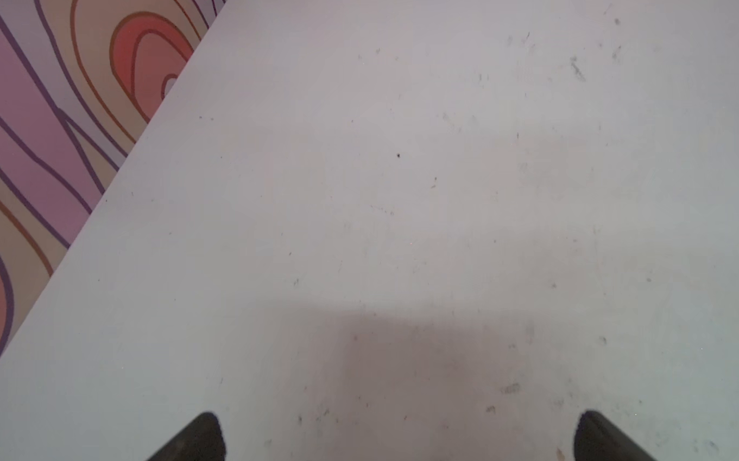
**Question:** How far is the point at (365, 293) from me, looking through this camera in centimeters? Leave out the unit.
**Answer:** 18.4

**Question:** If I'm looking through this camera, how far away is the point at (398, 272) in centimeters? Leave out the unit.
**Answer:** 18.4

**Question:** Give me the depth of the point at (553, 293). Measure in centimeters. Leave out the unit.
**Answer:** 16.0

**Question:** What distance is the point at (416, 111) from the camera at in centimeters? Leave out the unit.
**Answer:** 23.4

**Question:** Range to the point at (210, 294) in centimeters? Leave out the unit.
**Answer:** 20.6

